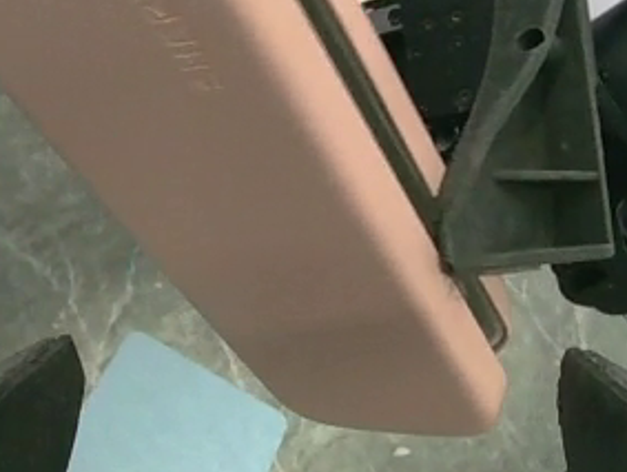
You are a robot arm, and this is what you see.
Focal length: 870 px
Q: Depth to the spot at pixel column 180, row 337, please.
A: around 671 mm
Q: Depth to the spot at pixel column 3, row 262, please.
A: around 641 mm
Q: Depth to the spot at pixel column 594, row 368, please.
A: around 127 mm
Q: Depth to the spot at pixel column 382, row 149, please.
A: around 192 mm
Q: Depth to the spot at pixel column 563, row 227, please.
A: around 250 mm
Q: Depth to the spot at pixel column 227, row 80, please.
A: around 162 mm
